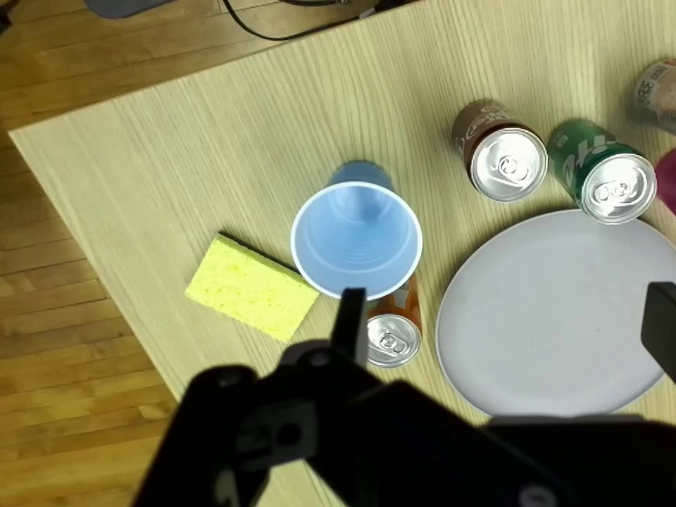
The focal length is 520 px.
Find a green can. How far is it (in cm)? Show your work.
Pixel: (603, 171)
Edge pixels: (577, 205), (619, 142)
Apparent size = sqrt((619 - 577)^2 + (205 - 142)^2) = 76 px
Real size: about 5.3 cm
Depth = focal length * real size / apparent size = 520 * 5.3 / 76 = 36.3 cm
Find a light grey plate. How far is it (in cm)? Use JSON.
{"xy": [543, 356], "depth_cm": 55.3}
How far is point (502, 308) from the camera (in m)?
0.528
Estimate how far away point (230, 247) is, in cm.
47.1
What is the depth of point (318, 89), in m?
0.434
